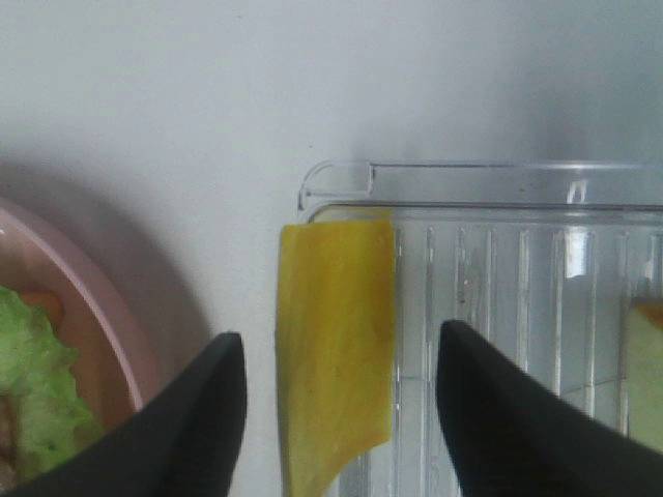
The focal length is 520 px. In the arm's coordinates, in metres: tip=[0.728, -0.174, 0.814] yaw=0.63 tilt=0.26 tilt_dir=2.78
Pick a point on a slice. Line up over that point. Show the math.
Slice: at (335, 321)
Spot straight below the gripper: (342, 330)
Offset right in the image ≈ -0.002 m
Offset up in the image ≈ 0.002 m
Image right, in the arm's axes = (cos(yaw), sin(yaw)) = (cos(0.63), sin(0.63)) = (0.808, 0.589)
Image up, in the arm's axes = (-sin(yaw), cos(yaw)) = (-0.589, 0.808)
Move = offset right × image right + offset up × image up = -0.002 × (0.808, 0.589) + 0.002 × (-0.589, 0.808) = (-0.003, 0.000) m
Goal = tip + move = (0.728, -0.174) + (-0.003, 0.000) = (0.725, -0.174) m
Distance to move = √((-0.003)² + 0.000²) = 0.003 m
Lined up before the move (within 0.02 m)? 0.003 < 0.02, so yes
